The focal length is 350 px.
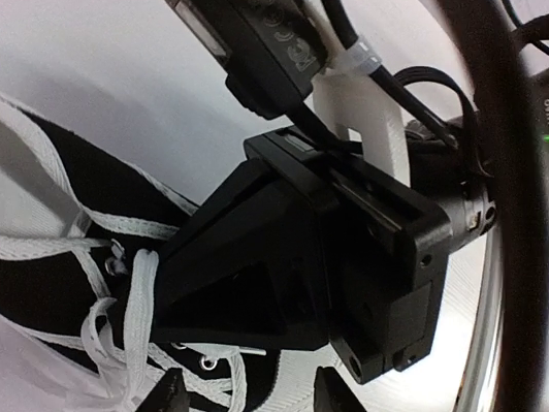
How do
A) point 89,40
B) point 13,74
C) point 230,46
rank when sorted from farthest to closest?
point 89,40 → point 13,74 → point 230,46

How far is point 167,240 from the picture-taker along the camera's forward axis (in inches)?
5.05

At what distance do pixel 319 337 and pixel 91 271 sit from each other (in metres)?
0.090

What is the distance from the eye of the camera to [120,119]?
0.182m

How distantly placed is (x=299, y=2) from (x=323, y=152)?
0.054 metres

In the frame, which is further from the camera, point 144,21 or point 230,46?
point 144,21

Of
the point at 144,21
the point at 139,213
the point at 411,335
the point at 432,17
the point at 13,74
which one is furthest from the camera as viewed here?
the point at 432,17

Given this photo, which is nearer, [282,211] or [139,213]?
[282,211]

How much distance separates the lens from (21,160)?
0.145m

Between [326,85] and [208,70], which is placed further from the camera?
[208,70]

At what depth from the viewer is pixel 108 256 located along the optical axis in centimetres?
12.3

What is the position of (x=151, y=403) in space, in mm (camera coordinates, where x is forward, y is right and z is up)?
(70, -28, -46)

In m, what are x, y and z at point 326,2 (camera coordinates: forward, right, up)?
(0.078, 0.014, 0.051)

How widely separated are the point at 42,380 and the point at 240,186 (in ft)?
0.450

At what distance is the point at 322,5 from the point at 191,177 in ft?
0.453

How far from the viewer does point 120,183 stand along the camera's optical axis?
12.0 cm

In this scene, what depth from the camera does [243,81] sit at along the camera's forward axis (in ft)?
0.291

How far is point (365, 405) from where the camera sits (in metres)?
0.237

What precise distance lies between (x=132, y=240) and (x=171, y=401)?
64 millimetres

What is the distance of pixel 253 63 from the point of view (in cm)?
8.3

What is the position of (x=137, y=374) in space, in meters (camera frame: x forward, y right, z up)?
(0.114, -0.050, -0.063)

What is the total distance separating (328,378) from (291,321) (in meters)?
0.036

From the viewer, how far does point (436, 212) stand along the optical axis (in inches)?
3.37
